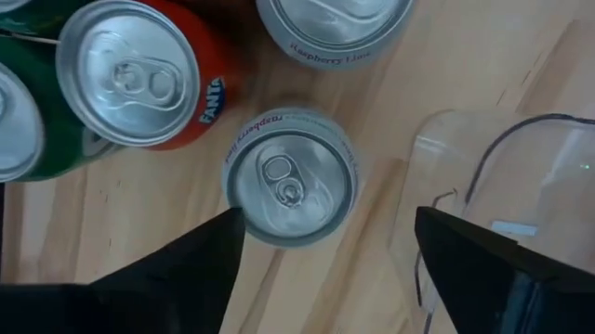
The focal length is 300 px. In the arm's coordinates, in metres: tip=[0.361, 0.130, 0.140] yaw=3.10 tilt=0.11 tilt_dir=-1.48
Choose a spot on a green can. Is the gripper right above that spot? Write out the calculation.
Green can: at (22, 121)
Spot straight below the gripper: (323, 202)
Error right in the image ≈ -0.122 m
Error up in the image ≈ 0.036 m
Image right, in the arm's axes = (cos(yaw), sin(yaw)) = (cos(3.10), sin(3.10)) = (-0.999, 0.042)
Image up, in the arm's axes = (-sin(yaw), cos(yaw)) = (-0.042, -0.999)
Move = error right * image right + error up * image up = -0.122 * (-0.999, 0.042) + 0.036 * (-0.042, -0.999) = (0.120, -0.041) m
Goal = tip + move = (0.361, 0.130) + (0.120, -0.041) = (0.481, 0.089) m
Length of the move = sqrt(0.120^2 + (-0.041)^2) = 0.127 m
Lined up (within 0.02 m)? 0.127 >= 0.02, so no
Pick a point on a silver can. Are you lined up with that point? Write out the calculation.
Silver can: at (292, 176)
Spot straight below the gripper: (323, 202)
Error right in the image ≈ -0.014 m
Error up in the image ≈ 0.012 m
Image right, in the arm's axes = (cos(yaw), sin(yaw)) = (cos(3.10), sin(3.10)) = (-0.999, 0.042)
Image up, in the arm's axes = (-sin(yaw), cos(yaw)) = (-0.042, -0.999)
Move = error right * image right + error up * image up = -0.014 * (-0.999, 0.042) + 0.012 * (-0.042, -0.999) = (0.013, -0.013) m
Goal = tip + move = (0.361, 0.130) + (0.013, -0.013) = (0.374, 0.117) m
Length of the move = sqrt(0.013^2 + (-0.013)^2) = 0.018 m
Lined up (within 0.02 m)? 0.018 < 0.02, so yes
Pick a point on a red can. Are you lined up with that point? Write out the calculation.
Red can: at (139, 75)
Spot straight below the gripper: (323, 202)
Error right in the image ≈ -0.071 m
Error up in the image ≈ 0.053 m
Image right, in the arm's axes = (cos(yaw), sin(yaw)) = (cos(3.10), sin(3.10)) = (-0.999, 0.042)
Image up, in the arm's axes = (-sin(yaw), cos(yaw)) = (-0.042, -0.999)
Move = error right * image right + error up * image up = -0.071 * (-0.999, 0.042) + 0.053 * (-0.042, -0.999) = (0.069, -0.056) m
Goal = tip + move = (0.361, 0.130) + (0.069, -0.056) = (0.430, 0.074) m
Length of the move = sqrt(0.069^2 + (-0.056)^2) = 0.089 m
Lined up (within 0.02 m)? 0.089 >= 0.02, so no
